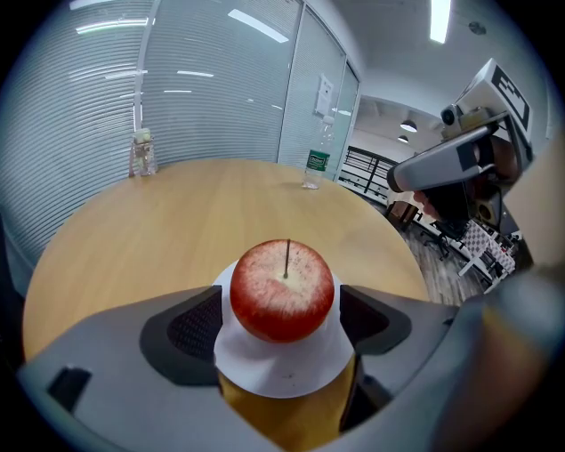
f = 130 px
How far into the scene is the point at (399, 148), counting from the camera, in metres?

approximately 2.99 metres

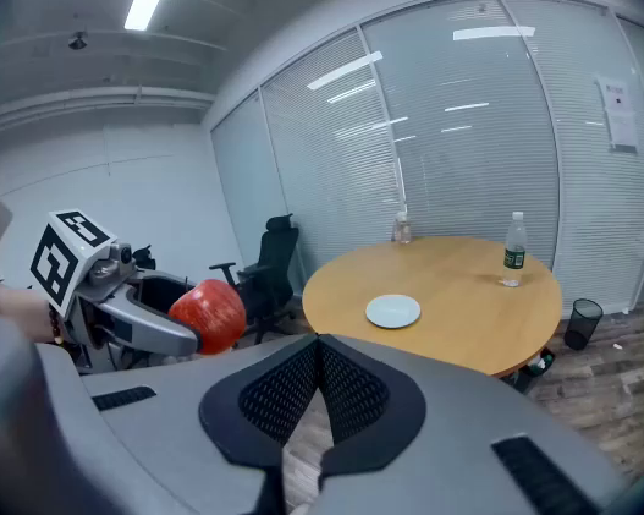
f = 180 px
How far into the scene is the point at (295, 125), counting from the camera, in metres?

approximately 1.34 metres

